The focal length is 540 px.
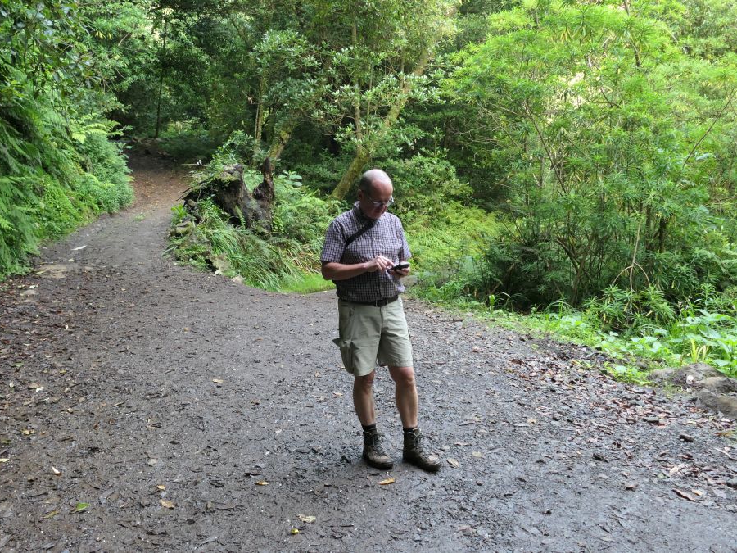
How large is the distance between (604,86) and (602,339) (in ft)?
13.2

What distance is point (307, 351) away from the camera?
5.88 metres

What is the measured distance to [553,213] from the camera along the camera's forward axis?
28.4ft

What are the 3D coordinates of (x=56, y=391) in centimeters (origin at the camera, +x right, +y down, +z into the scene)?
(-270, 99, 449)

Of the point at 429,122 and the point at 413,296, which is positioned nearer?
the point at 413,296

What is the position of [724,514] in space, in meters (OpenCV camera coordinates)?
(1.97, 1.32, 3.22)

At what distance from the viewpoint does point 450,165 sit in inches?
628

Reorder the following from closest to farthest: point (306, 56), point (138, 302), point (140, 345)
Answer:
point (140, 345)
point (138, 302)
point (306, 56)

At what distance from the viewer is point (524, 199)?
971 cm

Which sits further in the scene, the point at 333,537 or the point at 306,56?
the point at 306,56

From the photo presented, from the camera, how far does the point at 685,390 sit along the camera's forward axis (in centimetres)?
519

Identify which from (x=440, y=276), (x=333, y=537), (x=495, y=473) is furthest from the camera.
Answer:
(x=440, y=276)

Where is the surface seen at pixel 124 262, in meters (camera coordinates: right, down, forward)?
(-4.18, -0.24, 8.98)

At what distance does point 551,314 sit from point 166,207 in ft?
34.2

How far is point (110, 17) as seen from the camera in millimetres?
15623

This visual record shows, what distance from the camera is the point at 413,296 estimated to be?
396 inches

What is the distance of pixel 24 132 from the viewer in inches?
382

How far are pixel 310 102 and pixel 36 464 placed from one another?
41.4ft

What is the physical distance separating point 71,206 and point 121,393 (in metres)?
7.84

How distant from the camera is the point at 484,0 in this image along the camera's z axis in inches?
672

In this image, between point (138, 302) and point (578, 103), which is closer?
point (138, 302)

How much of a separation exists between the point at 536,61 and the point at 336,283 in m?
6.95

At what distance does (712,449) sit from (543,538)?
1866 mm
